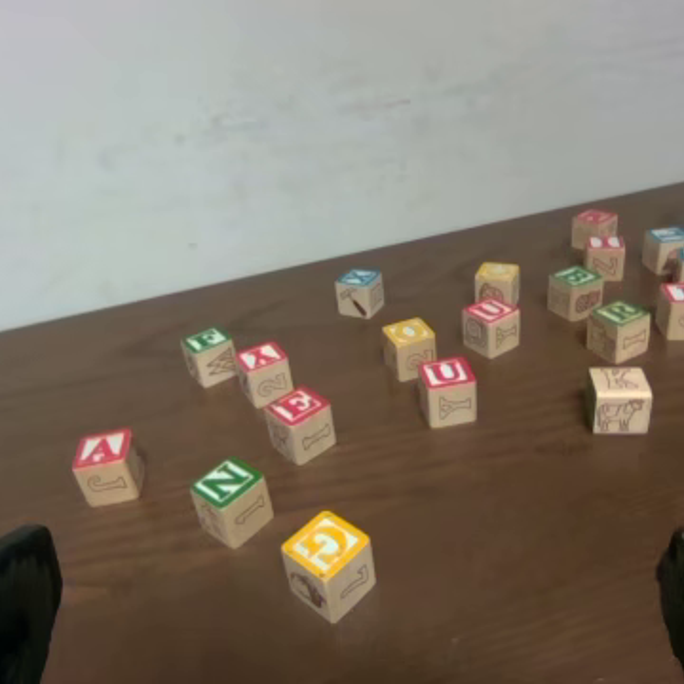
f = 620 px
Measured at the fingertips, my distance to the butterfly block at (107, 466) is 11 inches.
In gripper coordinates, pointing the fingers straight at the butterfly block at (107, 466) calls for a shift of 5 inches to the left and 6 inches down.
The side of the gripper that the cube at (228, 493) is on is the left.
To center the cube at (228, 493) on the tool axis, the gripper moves 2 inches to the left and 5 inches down.
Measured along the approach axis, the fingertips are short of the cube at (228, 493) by 7 inches.
